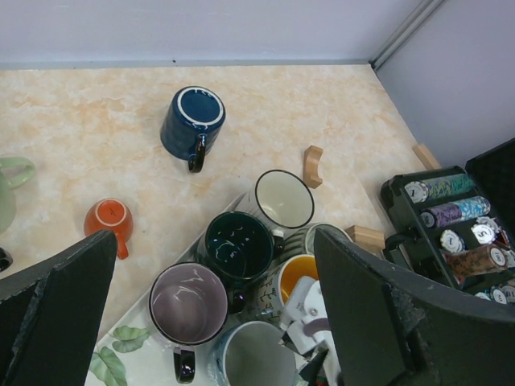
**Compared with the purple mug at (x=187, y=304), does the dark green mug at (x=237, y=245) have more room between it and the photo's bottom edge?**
yes

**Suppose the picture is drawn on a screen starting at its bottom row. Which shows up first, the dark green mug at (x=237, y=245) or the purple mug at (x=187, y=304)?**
the purple mug

